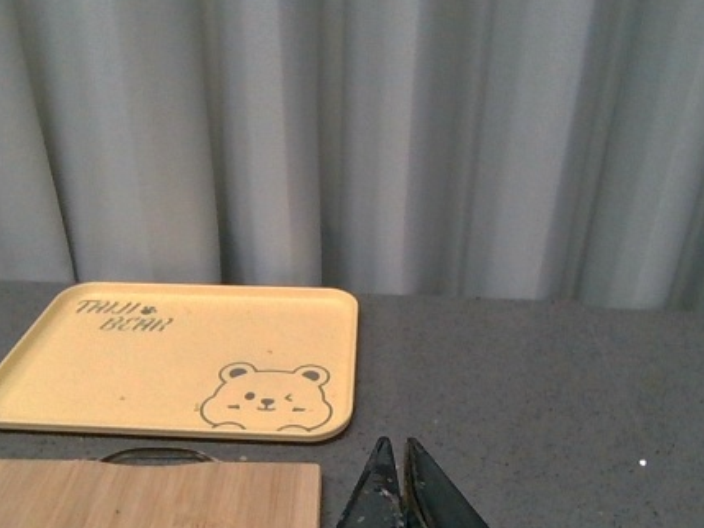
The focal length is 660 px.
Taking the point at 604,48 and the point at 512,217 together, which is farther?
the point at 512,217

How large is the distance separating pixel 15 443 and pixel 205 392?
15.2 centimetres

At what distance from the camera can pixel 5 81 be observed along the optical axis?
609 millimetres

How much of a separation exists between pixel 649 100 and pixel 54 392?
1.984 ft

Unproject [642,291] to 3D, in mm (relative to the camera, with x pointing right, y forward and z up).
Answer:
(304, 695, -29)

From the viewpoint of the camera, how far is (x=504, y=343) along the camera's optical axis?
632 millimetres

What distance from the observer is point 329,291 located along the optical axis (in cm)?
69.1

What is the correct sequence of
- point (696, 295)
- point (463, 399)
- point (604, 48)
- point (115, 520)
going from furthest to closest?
point (696, 295) → point (604, 48) → point (463, 399) → point (115, 520)

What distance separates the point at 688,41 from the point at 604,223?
0.624ft

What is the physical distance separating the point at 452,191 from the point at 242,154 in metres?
0.22

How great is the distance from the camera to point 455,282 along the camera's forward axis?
0.76m

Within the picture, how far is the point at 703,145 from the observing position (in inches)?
24.62

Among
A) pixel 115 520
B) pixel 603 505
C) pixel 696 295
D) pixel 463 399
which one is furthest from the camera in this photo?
pixel 696 295

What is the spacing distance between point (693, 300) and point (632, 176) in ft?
0.56

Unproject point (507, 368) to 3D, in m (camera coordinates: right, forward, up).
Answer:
(0.141, 0.593, -0.095)

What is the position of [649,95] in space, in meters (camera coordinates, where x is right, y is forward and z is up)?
(0.280, 0.637, 0.158)

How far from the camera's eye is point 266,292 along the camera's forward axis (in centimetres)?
69.5

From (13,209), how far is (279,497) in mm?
448

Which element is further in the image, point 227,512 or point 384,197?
point 384,197

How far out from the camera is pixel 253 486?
16.89 inches

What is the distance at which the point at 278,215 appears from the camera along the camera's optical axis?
2.234 feet

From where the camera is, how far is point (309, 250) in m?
0.71

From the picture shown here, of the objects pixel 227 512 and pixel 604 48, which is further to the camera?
pixel 604 48
